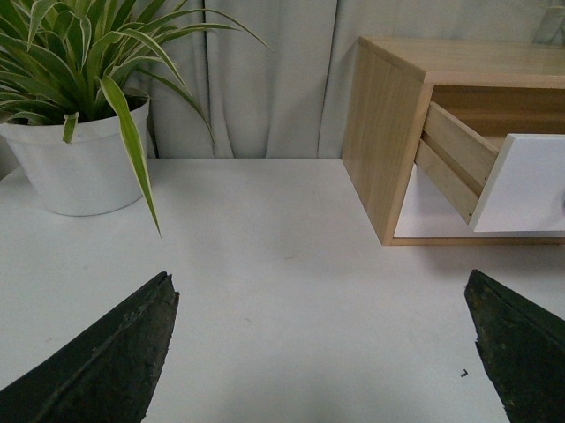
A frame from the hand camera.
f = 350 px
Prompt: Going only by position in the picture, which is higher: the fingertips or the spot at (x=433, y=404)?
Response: the fingertips

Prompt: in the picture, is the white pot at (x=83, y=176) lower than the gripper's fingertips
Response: no

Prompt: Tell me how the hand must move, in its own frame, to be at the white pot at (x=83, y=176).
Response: 0.256 metres left / 0.107 metres down / 0.322 metres forward

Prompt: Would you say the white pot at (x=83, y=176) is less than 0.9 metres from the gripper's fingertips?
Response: yes

